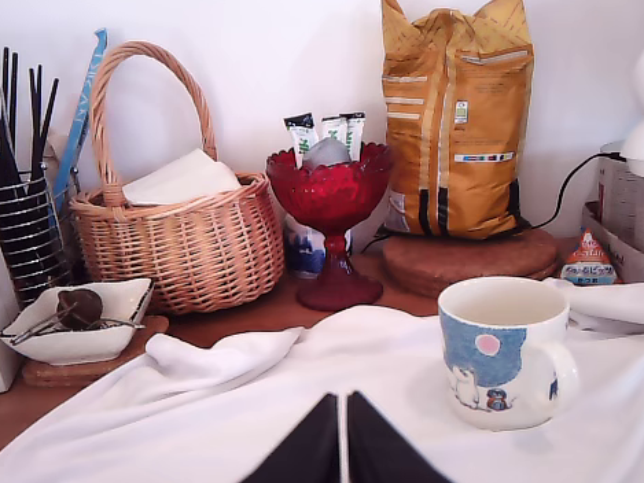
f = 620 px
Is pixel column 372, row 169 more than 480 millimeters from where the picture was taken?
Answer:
Yes
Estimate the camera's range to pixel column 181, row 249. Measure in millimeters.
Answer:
Pixel column 181, row 249 is at a depth of 617 millimeters.
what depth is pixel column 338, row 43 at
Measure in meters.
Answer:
From the viewpoint of this photo, pixel column 338, row 43 is 0.714 meters away.
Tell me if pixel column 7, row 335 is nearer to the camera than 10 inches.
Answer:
No
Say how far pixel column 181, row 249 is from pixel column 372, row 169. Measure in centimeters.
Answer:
The distance separating pixel column 181, row 249 and pixel column 372, row 169 is roughly 20.6 centimeters.
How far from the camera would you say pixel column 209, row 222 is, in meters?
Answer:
In this image, the depth of pixel column 209, row 222 is roughly 0.621 meters.
